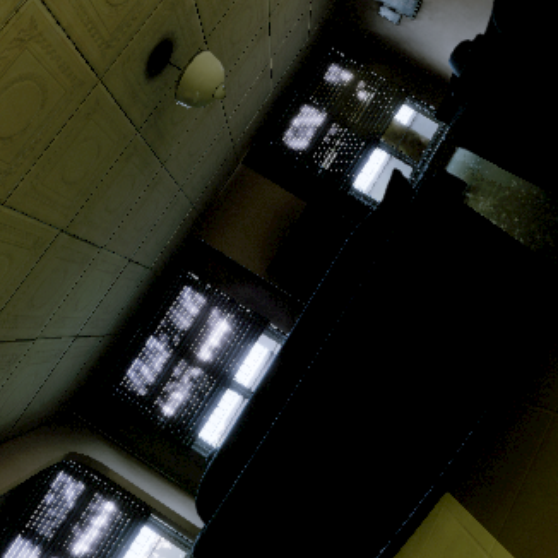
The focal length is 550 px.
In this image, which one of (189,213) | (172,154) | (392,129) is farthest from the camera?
(392,129)

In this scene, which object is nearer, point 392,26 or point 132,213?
point 132,213

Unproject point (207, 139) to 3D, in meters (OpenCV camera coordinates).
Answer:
(-0.83, -1.69, 6.33)

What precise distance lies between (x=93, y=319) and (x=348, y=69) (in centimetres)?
541

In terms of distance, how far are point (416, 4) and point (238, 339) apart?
5.44 m

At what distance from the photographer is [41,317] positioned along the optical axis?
518 centimetres

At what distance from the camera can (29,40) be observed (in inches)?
108

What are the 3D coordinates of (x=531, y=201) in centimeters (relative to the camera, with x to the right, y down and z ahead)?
(160, -51, 332)

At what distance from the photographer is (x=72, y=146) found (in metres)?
3.78

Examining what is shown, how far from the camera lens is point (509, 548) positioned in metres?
1.76

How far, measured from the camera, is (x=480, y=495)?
2100 millimetres

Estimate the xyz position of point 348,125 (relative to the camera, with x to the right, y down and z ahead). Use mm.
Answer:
(1133, -2531, 8538)

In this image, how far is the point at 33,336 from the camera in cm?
527

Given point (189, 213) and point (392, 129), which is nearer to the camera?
point (189, 213)

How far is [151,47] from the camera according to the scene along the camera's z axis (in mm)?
3861

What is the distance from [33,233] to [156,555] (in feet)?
40.0

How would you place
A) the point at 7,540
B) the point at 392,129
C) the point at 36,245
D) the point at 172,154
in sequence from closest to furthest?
1. the point at 36,245
2. the point at 172,154
3. the point at 7,540
4. the point at 392,129

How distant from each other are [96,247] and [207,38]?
2.21 metres

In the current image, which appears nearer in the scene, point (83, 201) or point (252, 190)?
point (83, 201)

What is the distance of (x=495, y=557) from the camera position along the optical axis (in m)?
1.81

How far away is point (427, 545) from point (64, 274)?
3.84 meters

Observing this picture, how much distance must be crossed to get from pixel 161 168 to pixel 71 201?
1.46 meters

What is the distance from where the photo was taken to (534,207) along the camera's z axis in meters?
3.19
